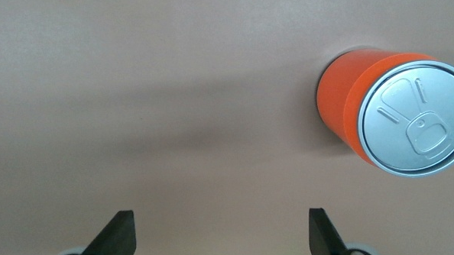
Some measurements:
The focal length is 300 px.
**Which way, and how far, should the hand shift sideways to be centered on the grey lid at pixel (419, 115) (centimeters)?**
25.2 right

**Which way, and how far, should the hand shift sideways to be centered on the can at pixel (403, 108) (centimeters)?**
23.1 right

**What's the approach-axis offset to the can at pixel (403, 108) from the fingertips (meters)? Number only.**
0.234

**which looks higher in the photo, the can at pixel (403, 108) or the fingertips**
The can at pixel (403, 108).

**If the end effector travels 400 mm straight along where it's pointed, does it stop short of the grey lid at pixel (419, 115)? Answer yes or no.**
No.

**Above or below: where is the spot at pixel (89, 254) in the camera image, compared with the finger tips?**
Below.

